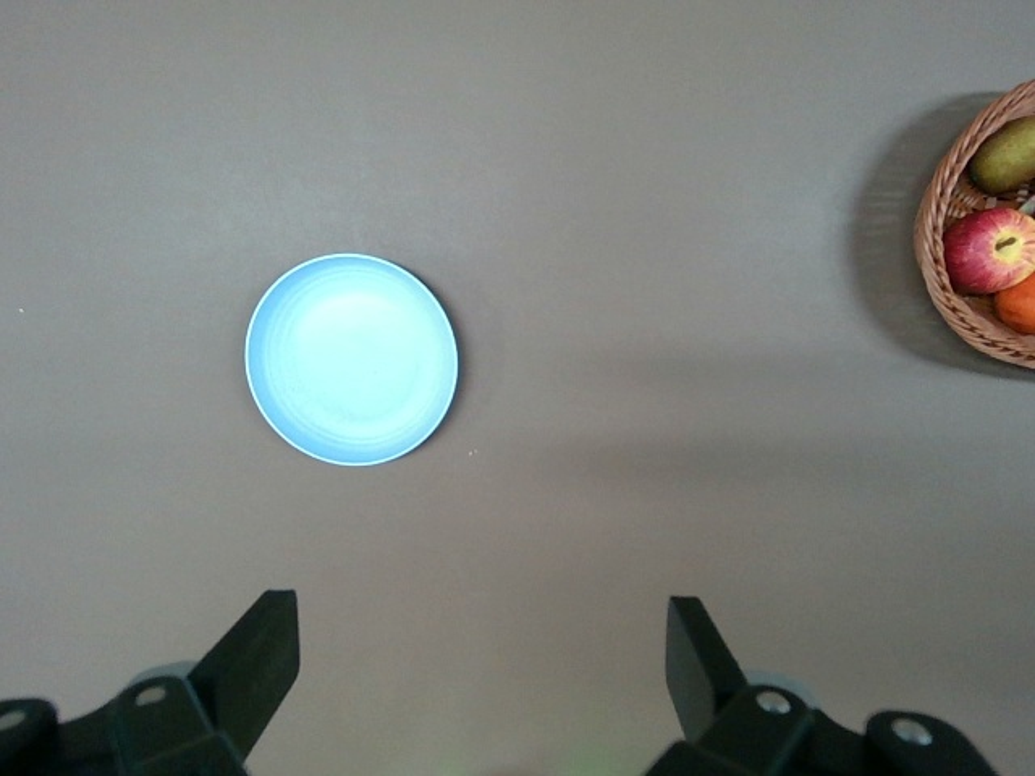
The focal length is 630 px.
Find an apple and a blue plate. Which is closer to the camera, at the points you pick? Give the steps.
Apple: at (990, 246), depth ≈ 51.8 cm
Blue plate: at (350, 346), depth ≈ 59.9 cm
Comparison: 51.8 < 59.9
Answer: apple
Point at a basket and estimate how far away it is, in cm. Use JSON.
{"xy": [950, 198], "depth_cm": 56.7}
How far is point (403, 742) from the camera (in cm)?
67.4
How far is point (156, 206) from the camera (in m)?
0.58
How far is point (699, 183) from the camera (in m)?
0.58
